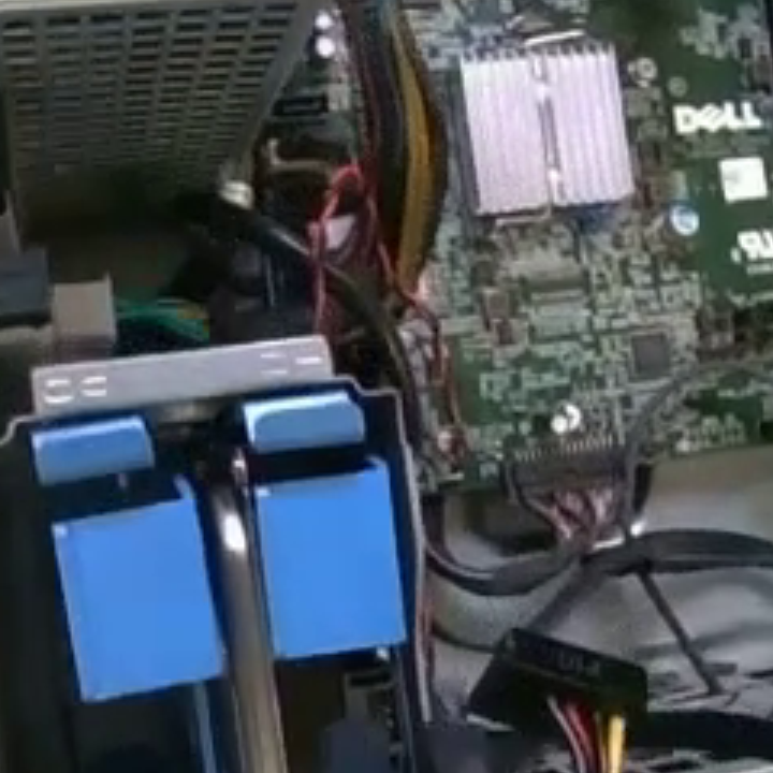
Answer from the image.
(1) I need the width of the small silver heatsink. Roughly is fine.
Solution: Approx. 4 cm.
